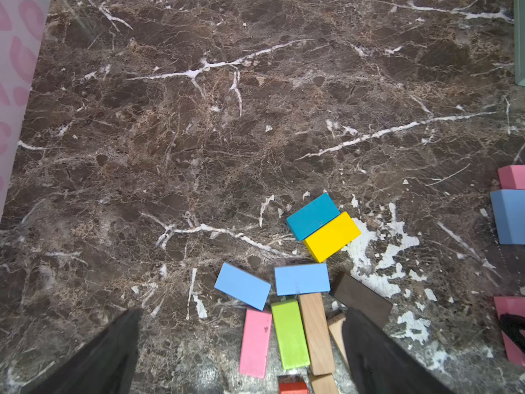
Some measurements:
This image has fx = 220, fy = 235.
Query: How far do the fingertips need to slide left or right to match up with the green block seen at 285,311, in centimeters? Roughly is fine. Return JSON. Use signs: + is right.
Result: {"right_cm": 5}
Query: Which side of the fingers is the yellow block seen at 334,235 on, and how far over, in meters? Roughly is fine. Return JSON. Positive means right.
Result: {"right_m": 0.11}
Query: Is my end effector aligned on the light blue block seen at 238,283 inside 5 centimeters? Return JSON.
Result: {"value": false}
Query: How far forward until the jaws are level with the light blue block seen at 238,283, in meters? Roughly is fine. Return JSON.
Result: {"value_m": 0.12}
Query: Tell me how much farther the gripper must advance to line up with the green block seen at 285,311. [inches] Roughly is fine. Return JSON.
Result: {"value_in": 4}
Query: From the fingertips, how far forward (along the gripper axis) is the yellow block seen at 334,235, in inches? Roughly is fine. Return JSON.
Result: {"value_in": 6}
